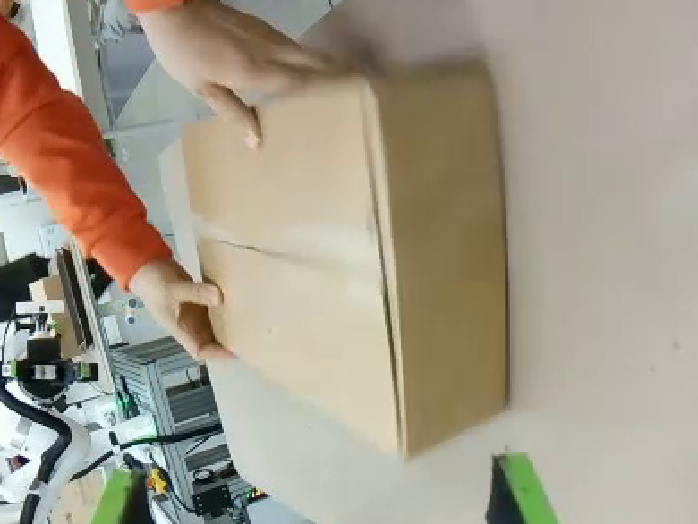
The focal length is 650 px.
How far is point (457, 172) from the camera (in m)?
0.40
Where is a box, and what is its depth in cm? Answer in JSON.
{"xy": [353, 254], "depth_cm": 42.5}
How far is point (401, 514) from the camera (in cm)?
65.7
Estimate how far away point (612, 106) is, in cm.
33.1
